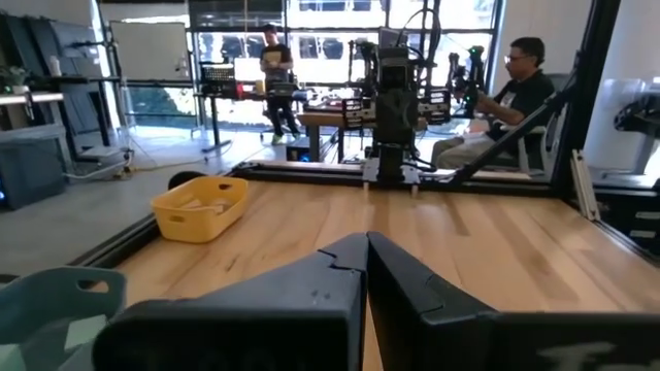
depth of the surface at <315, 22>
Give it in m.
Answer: It's about 4.33 m away.
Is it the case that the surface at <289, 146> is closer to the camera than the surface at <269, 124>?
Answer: Yes.
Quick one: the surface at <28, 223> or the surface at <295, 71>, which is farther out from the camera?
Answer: The surface at <295, 71>, by depth.
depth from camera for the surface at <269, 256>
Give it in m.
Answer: The camera is 0.47 m from the surface at <269, 256>.
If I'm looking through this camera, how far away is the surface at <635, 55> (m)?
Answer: Looks like 3.02 m.
